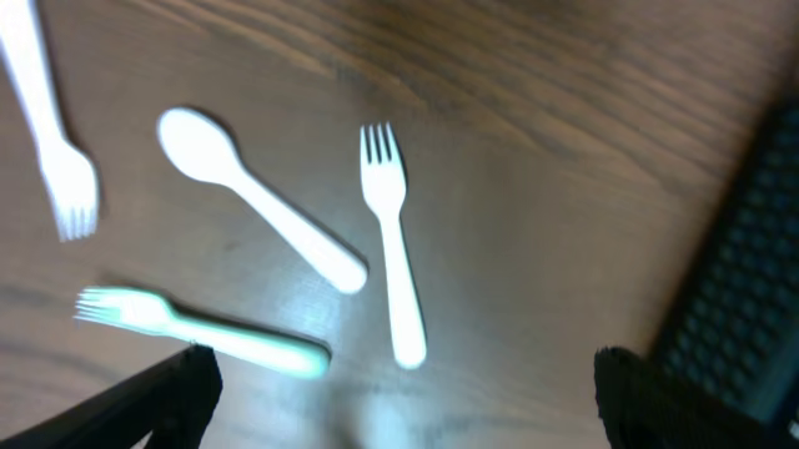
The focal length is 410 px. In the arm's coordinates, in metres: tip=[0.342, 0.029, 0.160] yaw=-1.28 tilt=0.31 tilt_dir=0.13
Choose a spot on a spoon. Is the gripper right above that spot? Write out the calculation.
Spoon: pixel (195, 141)
Where the gripper would land: (388, 237)
Gap right in the picture ≈ -0.118 m
Gap up in the picture ≈ 0.059 m
Picture right, in the arm's axes = (cos(yaw), sin(yaw)) = (cos(-1.28), sin(-1.28)) = (0.287, -0.958)
Picture up, in the arm's axes = (-sin(yaw), cos(yaw)) = (0.958, 0.287)
Move = gap right × picture right + gap up × picture up = -0.118 × (0.287, -0.958) + 0.059 × (0.958, 0.287) = (0.023, 0.130) m
New position = tip + move = (0.342, 0.029) + (0.023, 0.130) = (0.365, 0.159) m
Distance to move = √(0.023² + 0.130²) = 0.132 m
Lined up (within 0.02 m)? 0.132 ≥ 0.02, so no
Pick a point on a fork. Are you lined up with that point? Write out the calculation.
Fork: pixel (383, 185)
Where the gripper would land: (388, 237)
Gap right in the picture ≈ -0.004 m
Gap up in the picture ≈ 0.033 m
Picture right, in the arm's axes = (cos(yaw), sin(yaw)) = (cos(-1.28), sin(-1.28)) = (0.287, -0.958)
Picture up, in the arm's axes = (-sin(yaw), cos(yaw)) = (0.958, 0.287)
Move = gap right × picture right + gap up × picture up = -0.004 × (0.287, -0.958) + 0.033 × (0.958, 0.287) = (0.030, 0.013) m
New position = tip + move = (0.342, 0.029) + (0.030, 0.013) = (0.372, 0.042) m
Distance to move = √(0.030² + 0.013²) = 0.033 m
Lined up (within 0.02 m)? 0.033 ≥ 0.02, so no
